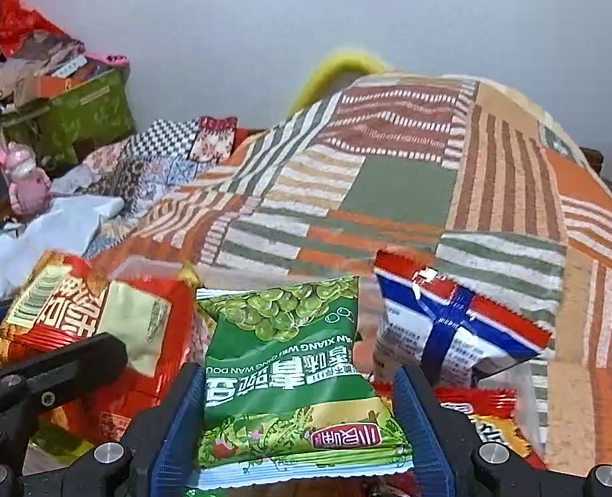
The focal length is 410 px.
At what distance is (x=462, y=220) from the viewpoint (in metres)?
0.386

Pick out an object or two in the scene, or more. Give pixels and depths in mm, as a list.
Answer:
- pink toy (23, 181): 877 mm
- green crate (77, 114): 1355 mm
- green pea snack bag (288, 366): 111 mm

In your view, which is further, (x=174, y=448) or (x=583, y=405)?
(x=583, y=405)

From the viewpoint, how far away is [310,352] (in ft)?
0.376

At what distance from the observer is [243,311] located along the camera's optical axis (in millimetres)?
130

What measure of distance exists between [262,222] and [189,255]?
80 millimetres

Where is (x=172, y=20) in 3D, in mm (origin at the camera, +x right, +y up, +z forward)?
(-536, 941, 1427)

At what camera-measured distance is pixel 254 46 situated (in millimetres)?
1436

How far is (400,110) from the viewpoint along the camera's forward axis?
53.3 cm

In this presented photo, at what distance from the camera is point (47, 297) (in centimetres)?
13.8

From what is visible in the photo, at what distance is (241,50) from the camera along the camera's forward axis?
4.780 feet

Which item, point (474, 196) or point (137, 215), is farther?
point (137, 215)

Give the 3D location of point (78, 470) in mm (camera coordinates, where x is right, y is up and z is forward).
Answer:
(-45, -43, 63)

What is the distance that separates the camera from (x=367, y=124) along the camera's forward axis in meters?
0.517

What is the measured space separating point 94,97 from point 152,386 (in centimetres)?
166.5

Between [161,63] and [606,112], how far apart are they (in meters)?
1.800

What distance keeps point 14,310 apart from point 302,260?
0.263 metres

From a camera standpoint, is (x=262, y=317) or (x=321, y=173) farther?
(x=321, y=173)
